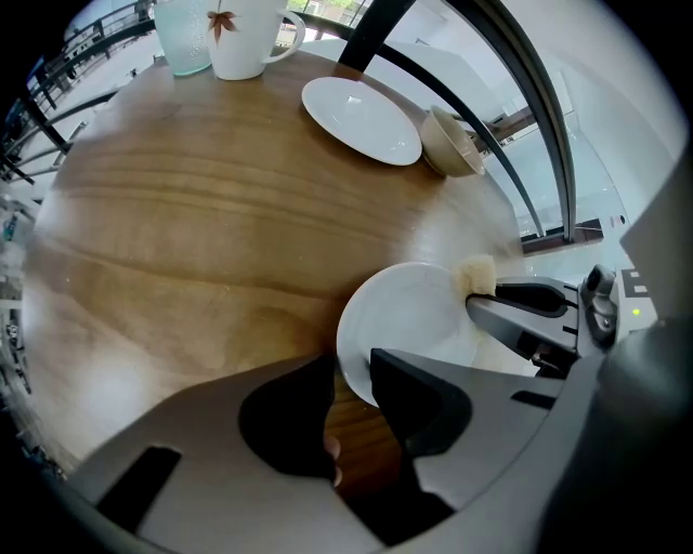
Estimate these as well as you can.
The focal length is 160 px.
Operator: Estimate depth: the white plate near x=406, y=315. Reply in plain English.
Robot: I'd estimate 127 millimeters.
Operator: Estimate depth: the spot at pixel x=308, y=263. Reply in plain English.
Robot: I'd estimate 106 millimeters.
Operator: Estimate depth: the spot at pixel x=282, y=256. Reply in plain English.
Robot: I'd estimate 99 millimeters.
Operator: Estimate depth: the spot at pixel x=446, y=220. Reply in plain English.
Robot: I'd estimate 183 millimeters.
